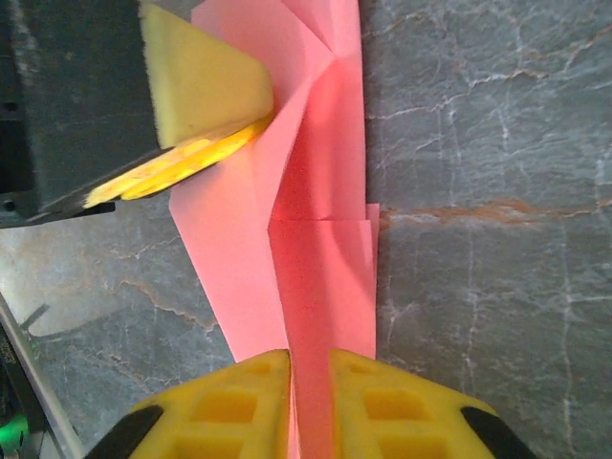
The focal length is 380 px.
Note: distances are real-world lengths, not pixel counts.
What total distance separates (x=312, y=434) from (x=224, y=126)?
92 mm

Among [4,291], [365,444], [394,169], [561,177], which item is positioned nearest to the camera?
[365,444]

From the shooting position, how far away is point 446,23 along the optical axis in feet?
0.316

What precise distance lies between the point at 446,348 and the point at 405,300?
0.59 inches

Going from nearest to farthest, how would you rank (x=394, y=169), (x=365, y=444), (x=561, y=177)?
(x=365, y=444), (x=561, y=177), (x=394, y=169)

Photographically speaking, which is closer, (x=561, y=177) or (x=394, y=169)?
(x=561, y=177)

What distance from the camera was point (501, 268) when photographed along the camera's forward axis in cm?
8.4

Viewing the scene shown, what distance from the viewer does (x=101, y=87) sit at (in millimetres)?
91

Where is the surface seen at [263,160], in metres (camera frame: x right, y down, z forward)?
(-0.016, -0.023, 0.128)

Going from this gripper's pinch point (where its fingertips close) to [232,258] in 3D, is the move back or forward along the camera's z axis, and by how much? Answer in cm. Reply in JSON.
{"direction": "forward", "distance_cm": 4.4}

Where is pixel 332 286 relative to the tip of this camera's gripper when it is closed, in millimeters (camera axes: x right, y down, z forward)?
(6, -18, 15)

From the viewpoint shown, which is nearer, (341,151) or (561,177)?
(561,177)

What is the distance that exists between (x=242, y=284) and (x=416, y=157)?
74 mm

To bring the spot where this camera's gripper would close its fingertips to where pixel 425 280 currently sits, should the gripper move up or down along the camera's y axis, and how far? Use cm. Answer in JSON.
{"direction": "up", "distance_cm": 2.1}

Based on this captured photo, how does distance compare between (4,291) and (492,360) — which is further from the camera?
(4,291)

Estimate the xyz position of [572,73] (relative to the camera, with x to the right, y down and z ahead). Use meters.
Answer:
(0.056, -0.032, 0.078)

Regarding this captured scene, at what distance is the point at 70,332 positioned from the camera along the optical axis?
24.1 cm

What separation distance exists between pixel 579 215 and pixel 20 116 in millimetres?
135

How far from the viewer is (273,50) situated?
5.01 inches

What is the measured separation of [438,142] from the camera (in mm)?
96

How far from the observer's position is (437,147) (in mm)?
96

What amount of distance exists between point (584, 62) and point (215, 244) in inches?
4.82

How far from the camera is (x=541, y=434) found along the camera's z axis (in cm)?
7.7

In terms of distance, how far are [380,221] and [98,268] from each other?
188mm

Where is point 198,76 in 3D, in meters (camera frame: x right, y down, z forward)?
(-0.029, -0.040, 0.098)

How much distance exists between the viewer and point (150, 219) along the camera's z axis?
0.607ft

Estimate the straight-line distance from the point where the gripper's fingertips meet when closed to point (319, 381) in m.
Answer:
0.019
